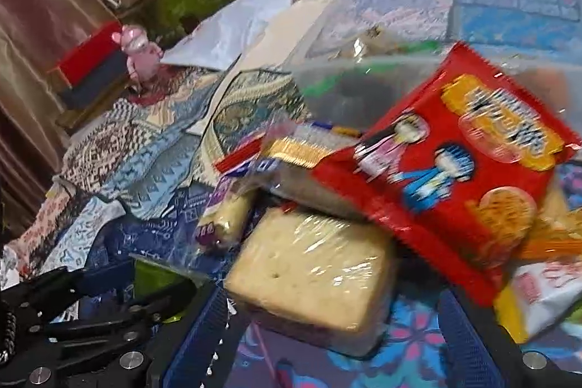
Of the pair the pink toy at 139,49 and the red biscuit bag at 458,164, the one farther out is the pink toy.
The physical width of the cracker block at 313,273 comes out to 7.9 centimeters.
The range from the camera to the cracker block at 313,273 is 15.6 centimeters.
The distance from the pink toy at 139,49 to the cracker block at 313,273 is 102.6 centimeters.
